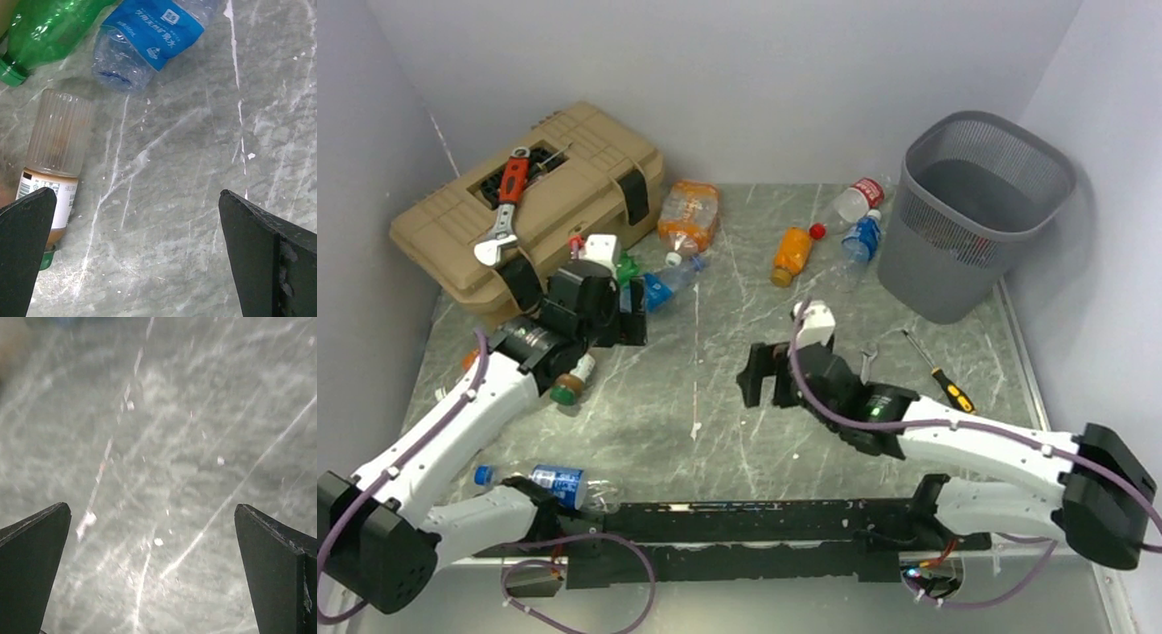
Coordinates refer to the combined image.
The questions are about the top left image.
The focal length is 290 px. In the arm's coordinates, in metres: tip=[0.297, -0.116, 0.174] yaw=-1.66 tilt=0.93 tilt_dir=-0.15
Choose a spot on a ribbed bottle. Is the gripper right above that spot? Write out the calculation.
Ribbed bottle: pixel (58, 138)
Going straight down, the gripper lands at: (131, 182)
Gap right in the image ≈ -0.069 m
Gap up in the image ≈ 0.042 m
Image right, in the arm's axes = (cos(yaw), sin(yaw)) = (cos(-1.66), sin(-1.66)) = (-0.089, -0.996)
Image up, in the arm's axes = (-sin(yaw), cos(yaw)) = (0.996, -0.089)
Move = gap right × image right + gap up × image up = -0.069 × (-0.089, -0.996) + 0.042 × (0.996, -0.089) = (0.048, 0.065) m
Goal = tip + move = (0.297, -0.116) + (0.048, 0.065) = (0.345, -0.051) m
Length of the move = √(0.048² + 0.065²) = 0.081 m
Lined up (within 0.02 m)? 0.081 ≥ 0.02, so no
